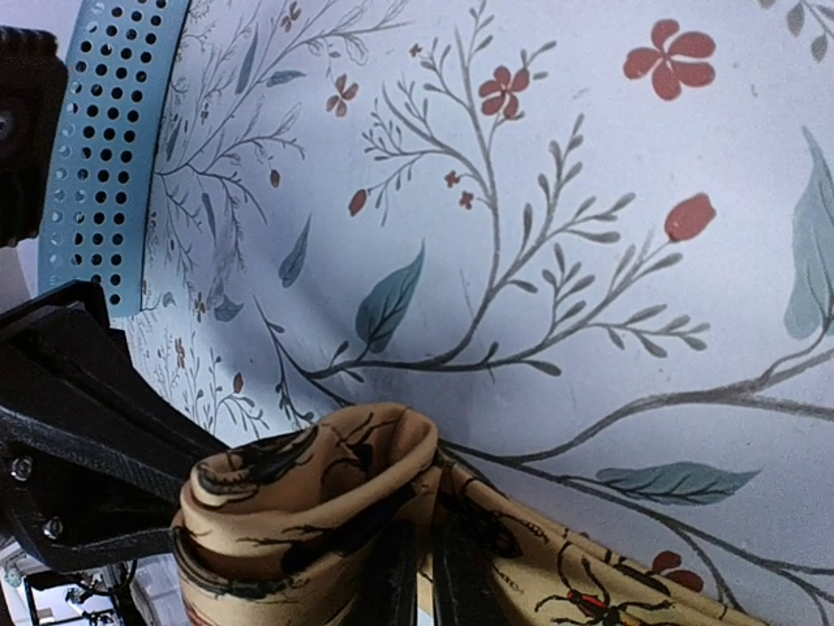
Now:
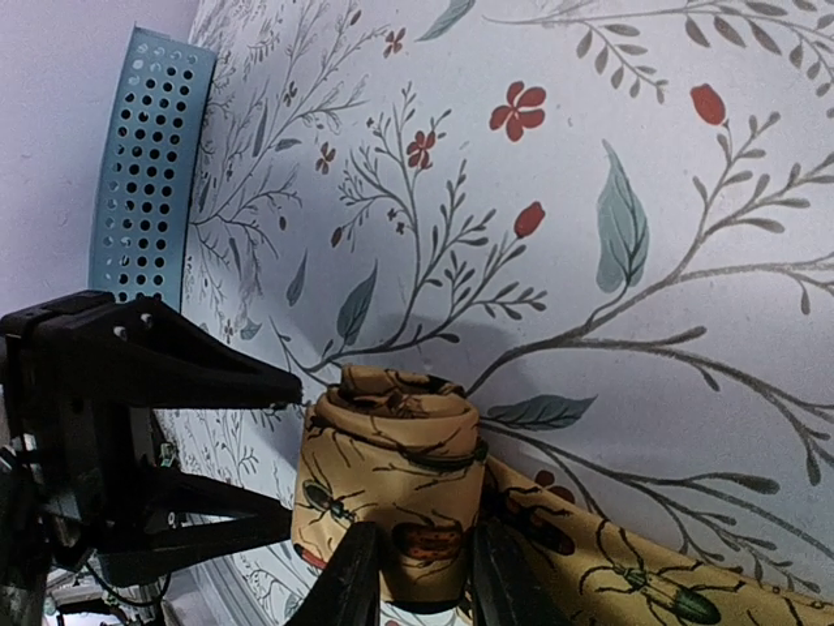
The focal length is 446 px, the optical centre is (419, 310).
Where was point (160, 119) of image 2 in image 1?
[126, 53]
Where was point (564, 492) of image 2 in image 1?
[690, 577]
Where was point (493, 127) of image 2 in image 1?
[630, 74]
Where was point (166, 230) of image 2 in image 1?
[127, 181]
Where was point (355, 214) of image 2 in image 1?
[389, 173]
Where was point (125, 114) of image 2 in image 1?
[85, 46]
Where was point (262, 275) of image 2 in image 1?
[245, 244]
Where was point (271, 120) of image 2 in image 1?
[263, 49]
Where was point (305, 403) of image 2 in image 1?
[304, 415]
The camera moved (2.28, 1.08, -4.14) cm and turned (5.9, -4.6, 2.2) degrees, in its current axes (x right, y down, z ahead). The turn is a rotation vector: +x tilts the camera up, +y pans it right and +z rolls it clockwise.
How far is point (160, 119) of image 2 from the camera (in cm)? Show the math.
Same point in image 1: (126, 53)
Lens distortion: too large to triangulate
Estimated depth ~ 30.3 cm
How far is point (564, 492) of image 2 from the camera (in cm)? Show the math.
Same point in image 1: (690, 577)
Lens distortion: too large to triangulate
Estimated depth ~ 9.2 cm
